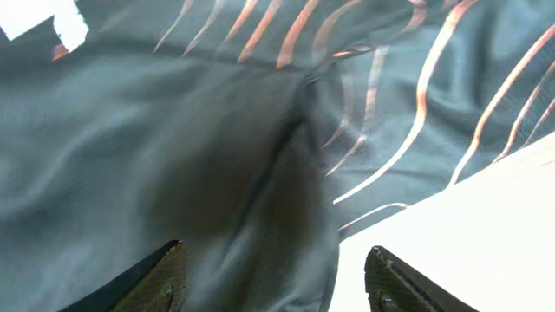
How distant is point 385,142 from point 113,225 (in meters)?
0.131

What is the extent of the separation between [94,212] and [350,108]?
12.7 centimetres

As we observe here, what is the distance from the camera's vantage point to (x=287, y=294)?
0.134 meters

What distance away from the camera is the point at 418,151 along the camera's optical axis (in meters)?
0.126

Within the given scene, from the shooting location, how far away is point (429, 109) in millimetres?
123

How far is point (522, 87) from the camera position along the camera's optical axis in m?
0.122

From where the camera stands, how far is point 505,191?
12.7 cm

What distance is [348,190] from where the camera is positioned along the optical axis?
128 millimetres

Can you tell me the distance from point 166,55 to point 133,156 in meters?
0.047

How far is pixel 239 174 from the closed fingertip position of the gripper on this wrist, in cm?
4.4

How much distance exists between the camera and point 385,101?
0.123 meters

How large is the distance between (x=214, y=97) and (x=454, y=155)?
0.110m

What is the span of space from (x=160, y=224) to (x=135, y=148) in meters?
0.037

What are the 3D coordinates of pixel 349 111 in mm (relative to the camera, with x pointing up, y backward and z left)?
(20, -123, -31)

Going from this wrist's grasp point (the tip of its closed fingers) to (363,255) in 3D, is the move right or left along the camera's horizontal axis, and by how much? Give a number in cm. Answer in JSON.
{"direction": "right", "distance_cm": 4.1}

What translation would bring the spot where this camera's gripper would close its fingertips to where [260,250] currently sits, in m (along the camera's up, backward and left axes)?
(-0.010, -0.036, 0.007)

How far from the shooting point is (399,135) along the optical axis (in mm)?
125

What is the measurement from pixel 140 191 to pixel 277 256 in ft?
0.230

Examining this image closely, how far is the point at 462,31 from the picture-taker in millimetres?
119

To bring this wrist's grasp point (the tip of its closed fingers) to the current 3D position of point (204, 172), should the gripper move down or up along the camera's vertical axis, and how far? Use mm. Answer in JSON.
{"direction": "up", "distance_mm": 27}

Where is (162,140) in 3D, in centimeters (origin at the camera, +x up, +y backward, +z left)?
(0.7, -12.5, 5.2)

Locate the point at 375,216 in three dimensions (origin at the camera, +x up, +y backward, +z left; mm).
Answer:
(-27, -129, -45)
